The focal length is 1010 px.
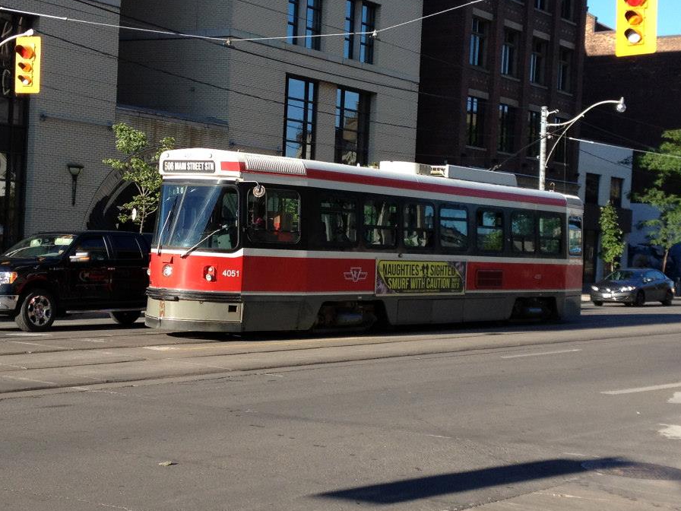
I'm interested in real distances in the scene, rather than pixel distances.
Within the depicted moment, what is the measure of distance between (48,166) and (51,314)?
10.9 m

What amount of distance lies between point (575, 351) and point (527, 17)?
33.4 meters

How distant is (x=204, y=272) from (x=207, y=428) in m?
7.70

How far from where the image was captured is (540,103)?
49.8 metres

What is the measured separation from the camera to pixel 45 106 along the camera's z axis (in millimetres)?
27956

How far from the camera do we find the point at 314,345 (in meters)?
17.0

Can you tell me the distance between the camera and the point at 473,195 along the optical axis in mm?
21629

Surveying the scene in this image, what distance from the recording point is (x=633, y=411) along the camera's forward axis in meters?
11.2

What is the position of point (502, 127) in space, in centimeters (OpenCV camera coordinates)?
(761, -603, 4738)

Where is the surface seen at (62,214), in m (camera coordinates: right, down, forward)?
(-7.87, -1.15, 28.50)

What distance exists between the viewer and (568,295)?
2500 cm

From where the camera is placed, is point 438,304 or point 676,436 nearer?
point 676,436

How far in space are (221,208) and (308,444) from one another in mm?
8608

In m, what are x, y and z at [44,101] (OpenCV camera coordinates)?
(-8.23, -4.28, 27.92)

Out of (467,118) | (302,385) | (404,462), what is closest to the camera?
(404,462)

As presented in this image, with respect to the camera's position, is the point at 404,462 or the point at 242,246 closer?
the point at 404,462

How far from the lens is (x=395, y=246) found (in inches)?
775

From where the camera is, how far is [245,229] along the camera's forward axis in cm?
1679

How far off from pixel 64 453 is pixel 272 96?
2782 centimetres

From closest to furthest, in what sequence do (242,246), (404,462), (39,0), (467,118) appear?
(404,462), (242,246), (39,0), (467,118)

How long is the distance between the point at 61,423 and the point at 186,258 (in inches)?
305

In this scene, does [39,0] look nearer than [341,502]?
No

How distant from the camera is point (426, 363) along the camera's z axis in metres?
15.1
